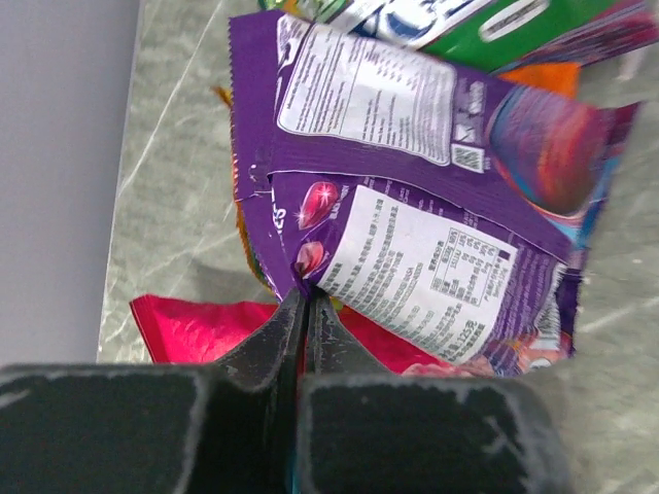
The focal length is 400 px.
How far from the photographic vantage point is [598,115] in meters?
0.163

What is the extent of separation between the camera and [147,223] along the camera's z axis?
29.2 centimetres

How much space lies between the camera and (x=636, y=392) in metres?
0.200

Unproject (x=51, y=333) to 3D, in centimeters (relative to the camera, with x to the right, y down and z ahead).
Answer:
(-22.4, 6.8, 32.4)

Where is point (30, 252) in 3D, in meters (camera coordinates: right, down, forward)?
(-0.212, 0.002, 0.283)

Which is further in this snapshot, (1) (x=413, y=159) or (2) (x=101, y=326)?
(2) (x=101, y=326)

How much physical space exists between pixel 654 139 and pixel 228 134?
224mm

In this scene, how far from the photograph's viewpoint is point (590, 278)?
0.198 metres

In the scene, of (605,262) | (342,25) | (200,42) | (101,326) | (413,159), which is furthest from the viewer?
(101,326)

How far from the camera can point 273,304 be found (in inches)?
9.56

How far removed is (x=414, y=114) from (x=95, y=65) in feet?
0.790

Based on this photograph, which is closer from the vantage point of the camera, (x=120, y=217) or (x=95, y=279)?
(x=120, y=217)

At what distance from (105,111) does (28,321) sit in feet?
0.552

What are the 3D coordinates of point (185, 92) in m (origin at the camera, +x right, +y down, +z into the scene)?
(-0.092, -0.102, 0.260)

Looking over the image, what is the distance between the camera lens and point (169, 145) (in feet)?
0.894

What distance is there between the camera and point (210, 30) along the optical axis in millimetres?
246

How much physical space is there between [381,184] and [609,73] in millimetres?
129

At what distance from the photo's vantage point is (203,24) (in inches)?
9.71

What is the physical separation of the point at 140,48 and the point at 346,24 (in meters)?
0.169

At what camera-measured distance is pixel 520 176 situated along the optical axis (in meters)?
0.157

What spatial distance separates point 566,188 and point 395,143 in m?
0.071

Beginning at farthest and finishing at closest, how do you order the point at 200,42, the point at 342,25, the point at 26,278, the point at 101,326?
the point at 101,326 → the point at 26,278 → the point at 200,42 → the point at 342,25
